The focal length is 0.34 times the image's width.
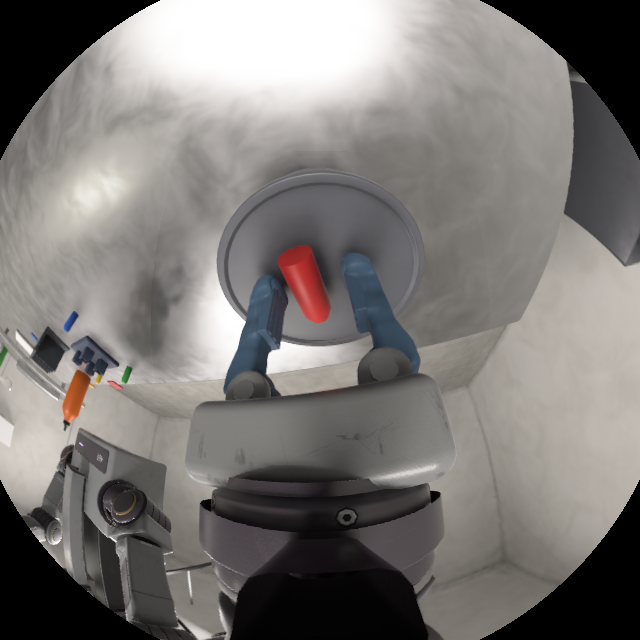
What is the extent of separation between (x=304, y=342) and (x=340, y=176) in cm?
12.1

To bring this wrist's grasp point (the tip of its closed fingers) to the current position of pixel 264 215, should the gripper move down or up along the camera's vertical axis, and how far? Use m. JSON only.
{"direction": "up", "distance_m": 0.029}

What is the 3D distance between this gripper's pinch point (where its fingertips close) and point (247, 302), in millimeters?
48

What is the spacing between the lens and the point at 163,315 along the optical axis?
261mm

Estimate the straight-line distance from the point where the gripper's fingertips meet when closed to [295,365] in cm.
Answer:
26.6

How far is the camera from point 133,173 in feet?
0.385

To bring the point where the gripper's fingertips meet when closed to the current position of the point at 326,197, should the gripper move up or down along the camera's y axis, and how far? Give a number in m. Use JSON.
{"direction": "up", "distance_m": 0.035}

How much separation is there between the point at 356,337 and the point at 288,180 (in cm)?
12.1

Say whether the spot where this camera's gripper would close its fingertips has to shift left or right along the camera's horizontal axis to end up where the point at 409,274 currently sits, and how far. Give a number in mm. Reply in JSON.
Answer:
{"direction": "right", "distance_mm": 60}

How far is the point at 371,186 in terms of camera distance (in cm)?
8.5

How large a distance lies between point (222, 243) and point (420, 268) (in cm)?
11.5

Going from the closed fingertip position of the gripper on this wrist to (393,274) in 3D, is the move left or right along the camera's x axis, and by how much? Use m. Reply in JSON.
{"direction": "right", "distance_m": 0.049}

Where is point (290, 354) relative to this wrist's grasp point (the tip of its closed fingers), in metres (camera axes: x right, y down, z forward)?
(-0.043, 0.077, 0.218)

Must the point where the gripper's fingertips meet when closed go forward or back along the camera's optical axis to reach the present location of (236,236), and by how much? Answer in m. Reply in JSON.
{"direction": "back", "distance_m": 0.019}

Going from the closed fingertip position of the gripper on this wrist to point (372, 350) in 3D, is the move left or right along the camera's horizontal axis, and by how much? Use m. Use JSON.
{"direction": "right", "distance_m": 0.022}

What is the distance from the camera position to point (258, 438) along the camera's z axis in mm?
45

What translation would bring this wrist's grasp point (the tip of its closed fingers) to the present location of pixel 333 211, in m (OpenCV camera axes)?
(0.011, -0.030, -0.025)

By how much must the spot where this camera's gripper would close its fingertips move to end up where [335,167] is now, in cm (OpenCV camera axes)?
(1.7, -10.4, 2.6)

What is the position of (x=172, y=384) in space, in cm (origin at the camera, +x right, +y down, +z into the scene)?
(-199.1, 87.1, 234.8)

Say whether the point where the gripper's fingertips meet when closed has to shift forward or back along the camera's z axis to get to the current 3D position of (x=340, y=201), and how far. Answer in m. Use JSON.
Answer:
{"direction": "back", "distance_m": 0.029}
